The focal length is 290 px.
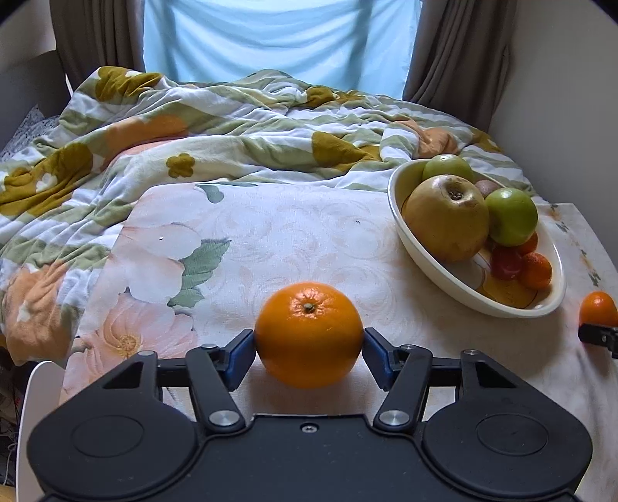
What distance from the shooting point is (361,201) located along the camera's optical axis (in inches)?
10.60

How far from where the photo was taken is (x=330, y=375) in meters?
0.129

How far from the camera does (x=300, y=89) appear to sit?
91.3 cm

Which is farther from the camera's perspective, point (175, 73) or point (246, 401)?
point (175, 73)

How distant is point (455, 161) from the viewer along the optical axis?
0.786 ft

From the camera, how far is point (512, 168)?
0.753 m

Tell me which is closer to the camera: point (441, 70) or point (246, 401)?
point (246, 401)

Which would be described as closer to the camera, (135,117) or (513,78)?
(135,117)

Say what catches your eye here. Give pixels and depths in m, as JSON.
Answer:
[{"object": "rumpled quilt", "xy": [216, 128], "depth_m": 0.679}, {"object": "floral-clothed worktop", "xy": [294, 239], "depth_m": 0.229}, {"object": "round orange", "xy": [309, 334], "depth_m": 0.124}, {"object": "pale blue sheet", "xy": [270, 39], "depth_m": 1.009}]

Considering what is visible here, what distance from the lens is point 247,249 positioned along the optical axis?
0.218m

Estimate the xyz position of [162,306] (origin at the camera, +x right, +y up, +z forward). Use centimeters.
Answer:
(-10.1, -2.5, 17.9)

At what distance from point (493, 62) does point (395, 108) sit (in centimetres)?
62.9

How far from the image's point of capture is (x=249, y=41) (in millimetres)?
1005

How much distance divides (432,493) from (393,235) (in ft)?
0.734

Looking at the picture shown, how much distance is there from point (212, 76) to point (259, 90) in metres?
0.480

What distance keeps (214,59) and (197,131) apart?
763 millimetres

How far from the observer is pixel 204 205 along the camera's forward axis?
0.806 ft

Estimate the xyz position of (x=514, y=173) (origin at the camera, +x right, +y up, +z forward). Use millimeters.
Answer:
(673, 318, 734)
